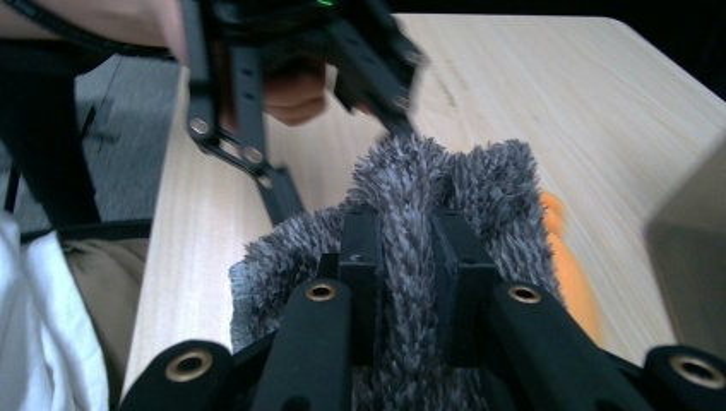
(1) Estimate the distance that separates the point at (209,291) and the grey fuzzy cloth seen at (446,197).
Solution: approx. 184 millimeters
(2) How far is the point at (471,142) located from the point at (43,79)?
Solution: approx. 386 millimeters
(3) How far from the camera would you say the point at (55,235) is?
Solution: approx. 325 millimeters
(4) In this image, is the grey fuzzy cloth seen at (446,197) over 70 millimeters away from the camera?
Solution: yep
